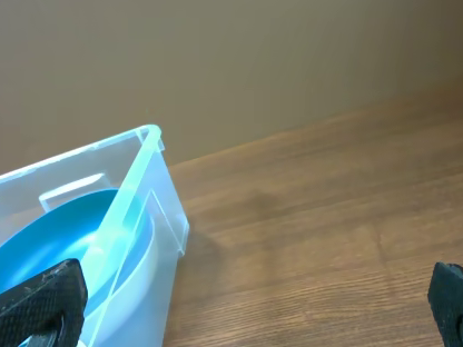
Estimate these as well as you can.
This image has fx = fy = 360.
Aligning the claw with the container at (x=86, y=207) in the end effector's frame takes 222 mm left and 179 mm down.
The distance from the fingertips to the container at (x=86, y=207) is 409 mm.
